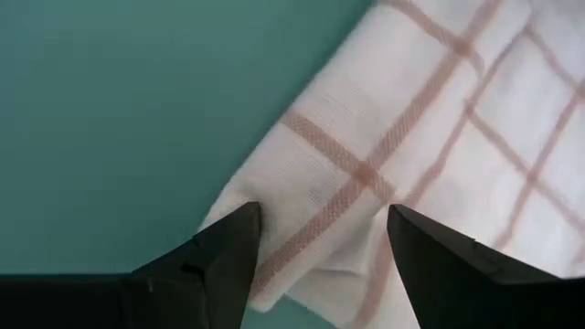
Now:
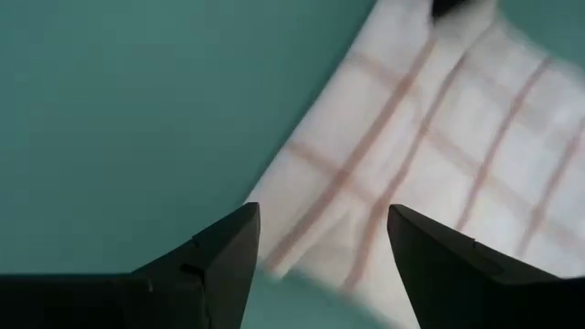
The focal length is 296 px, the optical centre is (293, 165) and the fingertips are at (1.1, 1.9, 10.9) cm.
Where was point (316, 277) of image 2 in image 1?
[319, 307]
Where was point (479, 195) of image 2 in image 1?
[528, 203]
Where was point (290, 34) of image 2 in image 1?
out of view
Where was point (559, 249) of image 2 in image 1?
out of view
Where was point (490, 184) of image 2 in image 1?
[543, 189]
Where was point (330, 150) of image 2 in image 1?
[349, 131]
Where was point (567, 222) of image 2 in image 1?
out of view
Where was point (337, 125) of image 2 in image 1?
[364, 98]
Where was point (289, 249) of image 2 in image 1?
[286, 267]
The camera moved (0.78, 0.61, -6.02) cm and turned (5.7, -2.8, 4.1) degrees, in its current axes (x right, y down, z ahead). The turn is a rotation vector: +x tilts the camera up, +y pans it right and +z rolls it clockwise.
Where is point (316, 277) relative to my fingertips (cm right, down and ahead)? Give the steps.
Match in image 1: (319, 307)
Lens distortion: small
Without the rotation = (319, 307) rotated by (-5.7, 2.8, -4.1) degrees = (347, 343)
Disparity in y = 343 - 277 = 66 px
Pixels from centre = 343 - 165 = 178 px
Depth = (focal length * move down - pixels from centre * move ahead) / disparity = (296 * 0.61 - 178 * (-6.02)) / 66 = (180.56 - (-1071.56)) / 66 = 1252.12 / 66 = 19.0 cm
Right of the camera = (x - centre x) * depth / focal length = (316 - 293) * 19.0 / 296 = 1.5 cm
Down from the camera = (y - centre y) * depth / focal length = (277 - 165) * 19.0 / 296 = 7.2 cm
From the fingertips = (right, down, depth) - fingertips = (1.5, 7.2, 19.0) - (1.1, 1.9, 10.9) = (0.4, 5.3, 8.1) cm
Would closing now pinch that exact spot? no
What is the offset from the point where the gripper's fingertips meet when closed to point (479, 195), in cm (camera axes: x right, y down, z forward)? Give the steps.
Match in image 1: (528, 203)
Lens distortion: small
Without the rotation = (528, 203) rotated by (-5.7, 2.8, -4.1) degrees = (560, 217)
Disparity in x = 560 - 479 = 81 px
Pixels from centre = 560 - 293 = 267 px
Depth = (focal length * move right - pixels from centre * move ahead) / disparity = (296 * 0.78 - 267 * (-6.02)) / 81 = (230.88 - (-1607.34)) / 81 = 1838.22 / 81 = 22.7 cm
Right of the camera = (x - centre x) * depth / focal length = (479 - 293) * 22.7 / 296 = 14.3 cm
Down from the camera = (y - centre y) * depth / focal length = (195 - 165) * 22.7 / 296 = 2.3 cm
From the fingertips = (right, down, depth) - fingertips = (14.3, 2.3, 22.7) - (1.1, 1.9, 10.9) = (13.2, 0.4, 11.8) cm
Would closing now pinch that exact spot? no
